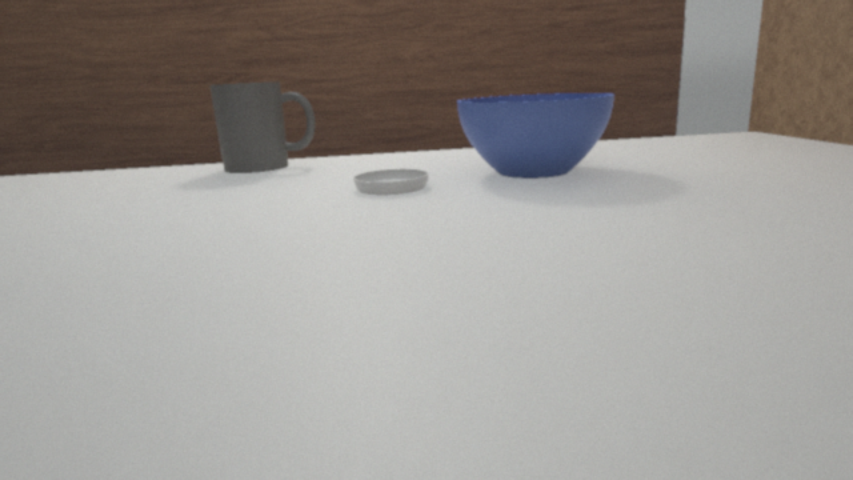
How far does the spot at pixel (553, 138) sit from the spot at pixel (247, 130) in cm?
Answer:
35.8
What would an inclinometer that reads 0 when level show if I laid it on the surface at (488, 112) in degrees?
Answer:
83
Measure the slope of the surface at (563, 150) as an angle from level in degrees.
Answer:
56
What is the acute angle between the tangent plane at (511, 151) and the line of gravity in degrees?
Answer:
33
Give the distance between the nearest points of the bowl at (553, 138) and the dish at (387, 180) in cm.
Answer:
5.5
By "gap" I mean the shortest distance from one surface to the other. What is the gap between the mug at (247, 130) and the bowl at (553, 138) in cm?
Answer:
20.0
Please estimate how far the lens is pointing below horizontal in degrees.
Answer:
16
